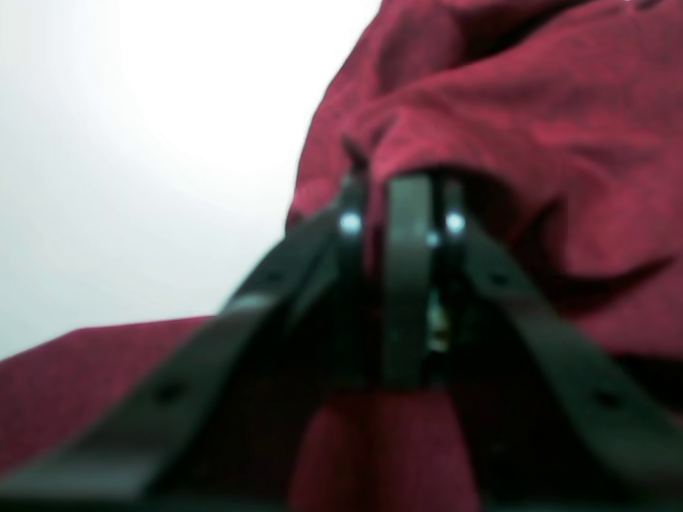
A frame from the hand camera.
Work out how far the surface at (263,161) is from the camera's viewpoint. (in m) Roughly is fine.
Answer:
0.18 m from the camera.
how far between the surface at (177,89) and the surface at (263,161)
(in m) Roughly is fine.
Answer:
Approximately 0.04 m.
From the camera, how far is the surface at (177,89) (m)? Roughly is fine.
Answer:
0.18 m, roughly.
